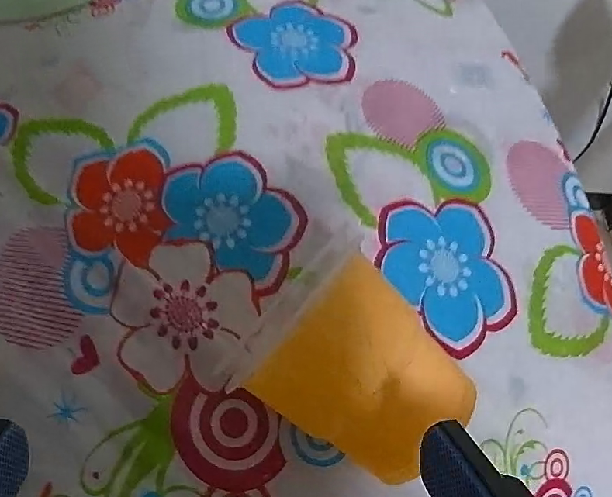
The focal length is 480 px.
quick q: the surface at <155, 476> farther from cam than the surface at <356, 106>? (yes/no) Answer: no
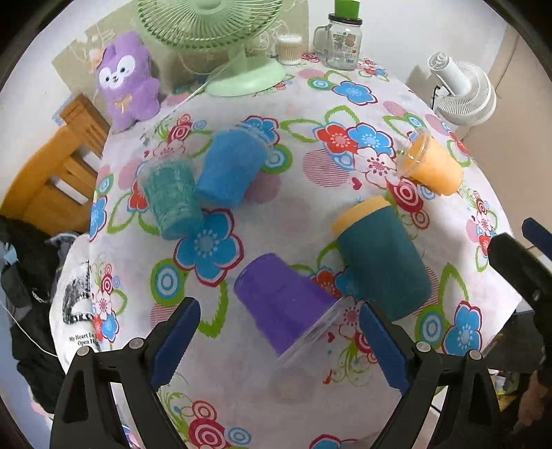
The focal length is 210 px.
quick q: the surface at <193, 237> farther from cam than the surface at <220, 406>? (yes/no) Answer: yes
